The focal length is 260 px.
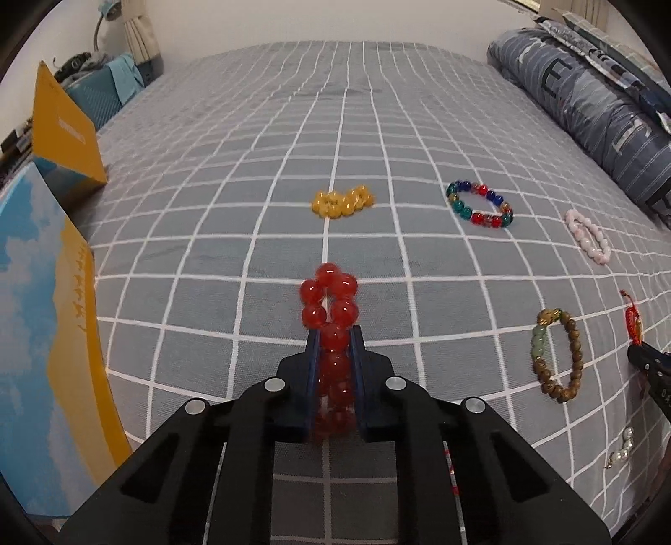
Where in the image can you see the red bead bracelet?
(329, 293)

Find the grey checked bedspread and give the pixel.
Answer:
(209, 234)

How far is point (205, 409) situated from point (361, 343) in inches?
2.60

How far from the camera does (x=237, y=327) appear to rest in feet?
0.44

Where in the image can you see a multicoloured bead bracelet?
[478,203]

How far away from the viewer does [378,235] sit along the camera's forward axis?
172 mm

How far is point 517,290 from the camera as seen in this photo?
0.14 meters

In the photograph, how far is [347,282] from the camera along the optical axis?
137mm

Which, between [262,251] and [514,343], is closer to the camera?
[514,343]

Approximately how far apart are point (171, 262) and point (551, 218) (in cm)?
34.6

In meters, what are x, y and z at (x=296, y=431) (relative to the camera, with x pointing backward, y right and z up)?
(-0.065, -0.011, -0.045)

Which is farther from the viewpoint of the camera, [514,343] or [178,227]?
[178,227]

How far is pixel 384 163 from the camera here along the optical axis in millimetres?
232

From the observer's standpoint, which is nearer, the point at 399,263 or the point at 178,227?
the point at 399,263

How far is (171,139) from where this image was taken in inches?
12.49

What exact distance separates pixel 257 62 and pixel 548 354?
3.126 feet

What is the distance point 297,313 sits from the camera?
14.0 cm

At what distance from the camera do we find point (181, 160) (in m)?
0.26

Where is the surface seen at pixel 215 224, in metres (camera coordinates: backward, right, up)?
(-0.181, -0.090, 0.039)

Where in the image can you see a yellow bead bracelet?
[342, 201]

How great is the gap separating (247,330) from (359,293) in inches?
2.61
